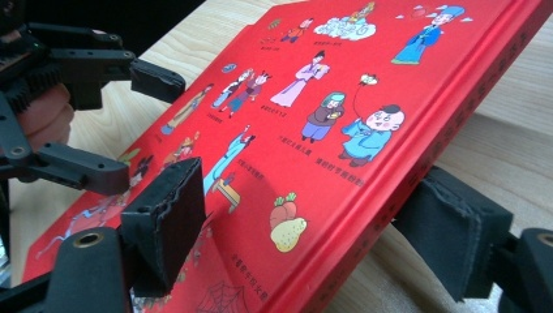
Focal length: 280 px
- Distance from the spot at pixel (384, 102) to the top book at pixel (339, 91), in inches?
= 0.8
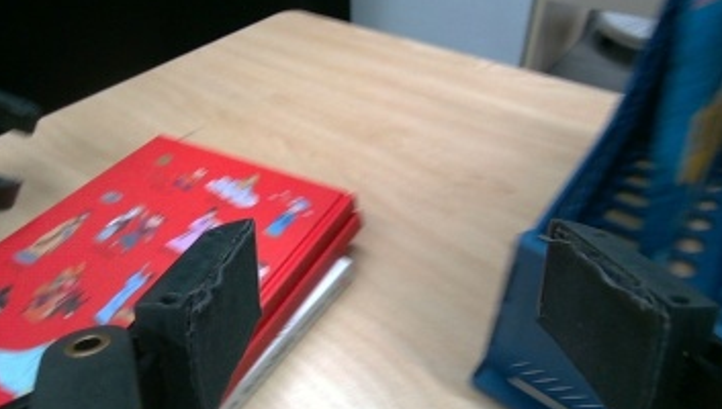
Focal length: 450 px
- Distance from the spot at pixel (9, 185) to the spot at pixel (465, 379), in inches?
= 11.2
